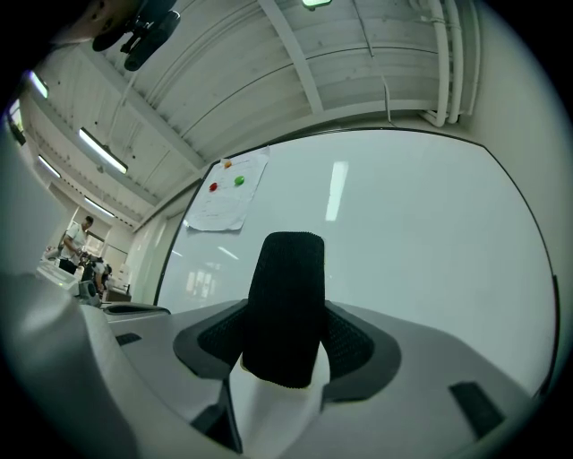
Order the eraser at 284,300 and the spot at pixel 380,290 by distance to the camera: which is closest?
The eraser at 284,300.
How far is the spot at pixel 346,126 beyond the spot at pixel 197,213 as seen from the camera?
28.8 in.
Need to know the nearer one: the spot at pixel 166,228 or the spot at pixel 366,146.
The spot at pixel 366,146.
Please verify whether the lens is less than 90 in from the spot at pixel 218,153. (yes/no)
Yes.
Along the viewing direction, how far away is the spot at pixel 245,204?
11.5 in.
Report the point-to-point distance between the eraser at 284,300 and the spot at pixel 197,213.
14.5 in.
